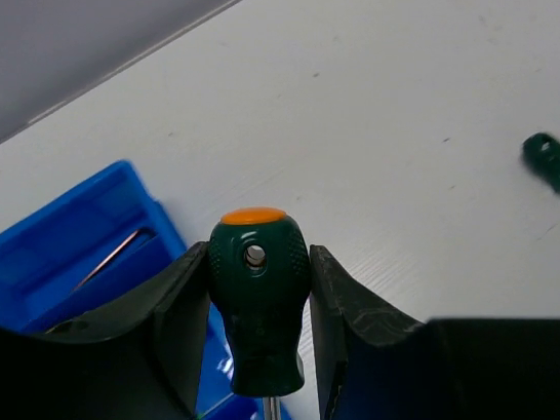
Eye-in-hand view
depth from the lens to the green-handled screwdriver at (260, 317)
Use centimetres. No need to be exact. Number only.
12
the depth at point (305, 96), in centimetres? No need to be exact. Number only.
52
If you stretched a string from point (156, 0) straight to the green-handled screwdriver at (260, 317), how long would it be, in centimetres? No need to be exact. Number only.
62
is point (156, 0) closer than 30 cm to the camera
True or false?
False
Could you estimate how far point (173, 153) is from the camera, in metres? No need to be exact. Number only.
0.51
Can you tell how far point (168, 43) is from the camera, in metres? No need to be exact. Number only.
0.61
